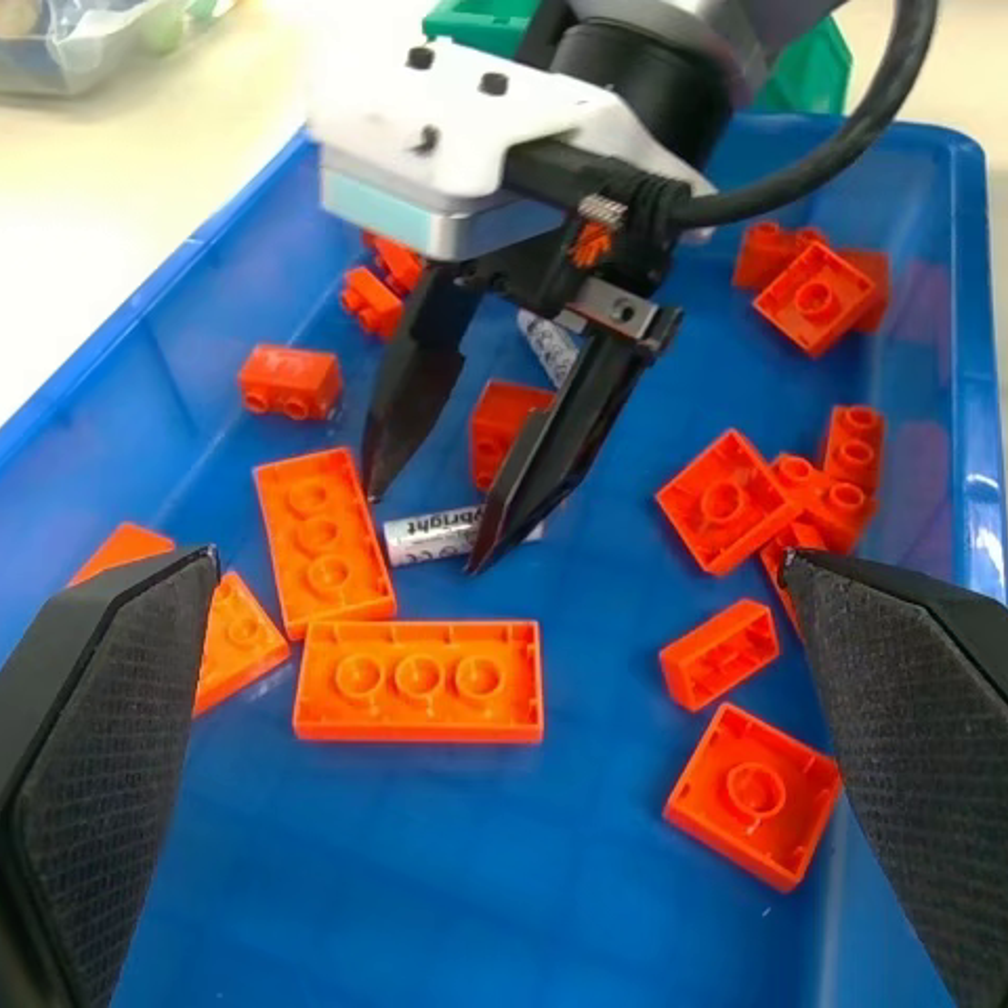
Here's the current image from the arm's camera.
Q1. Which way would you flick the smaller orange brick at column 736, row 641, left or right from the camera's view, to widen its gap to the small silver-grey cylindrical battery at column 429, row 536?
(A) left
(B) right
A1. (B) right

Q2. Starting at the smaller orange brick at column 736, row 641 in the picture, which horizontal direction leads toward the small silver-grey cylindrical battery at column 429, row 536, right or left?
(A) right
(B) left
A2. (B) left

